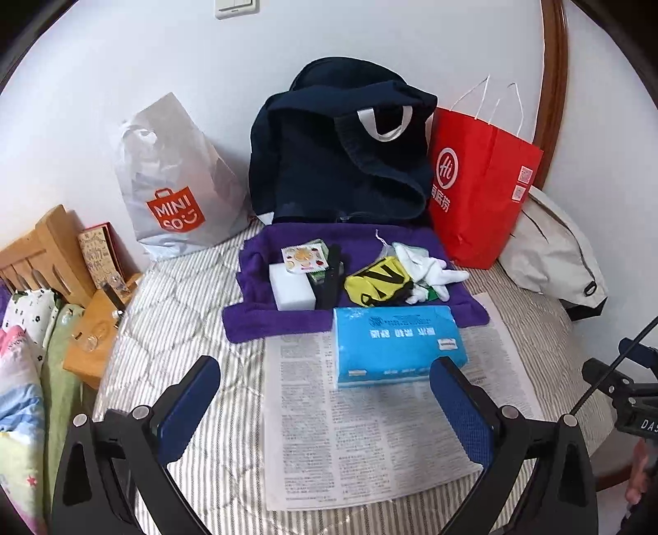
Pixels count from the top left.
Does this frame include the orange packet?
no
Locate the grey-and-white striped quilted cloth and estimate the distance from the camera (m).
(177, 313), 0.362 metres
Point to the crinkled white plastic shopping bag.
(177, 185)
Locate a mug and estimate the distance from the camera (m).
I can't answer that: there isn't a mug in the photo.
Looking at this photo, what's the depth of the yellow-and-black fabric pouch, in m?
0.379 metres
